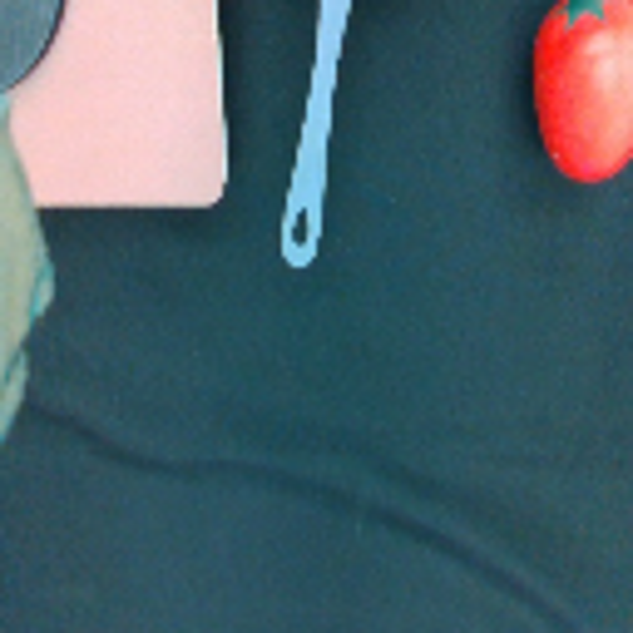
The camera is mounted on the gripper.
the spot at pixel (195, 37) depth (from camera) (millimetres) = 252
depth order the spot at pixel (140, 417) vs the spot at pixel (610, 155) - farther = spot at pixel (140, 417)
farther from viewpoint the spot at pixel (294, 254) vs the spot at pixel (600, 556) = spot at pixel (600, 556)
